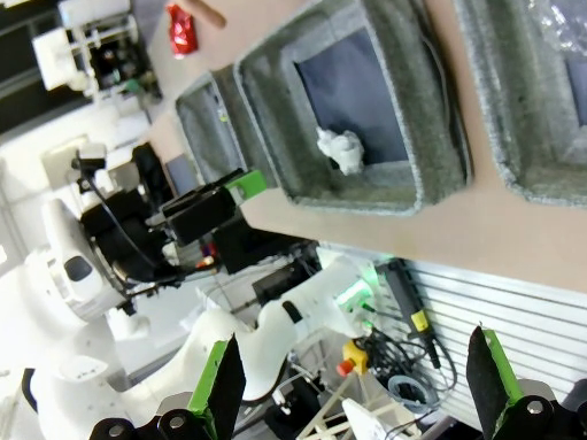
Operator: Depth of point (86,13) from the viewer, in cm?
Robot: About 381.7 cm from the camera.
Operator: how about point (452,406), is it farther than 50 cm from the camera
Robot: Yes
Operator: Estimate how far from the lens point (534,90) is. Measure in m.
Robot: It's about 0.275 m away.
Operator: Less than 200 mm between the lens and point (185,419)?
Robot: Yes
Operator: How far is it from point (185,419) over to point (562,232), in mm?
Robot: It's about 347 mm.
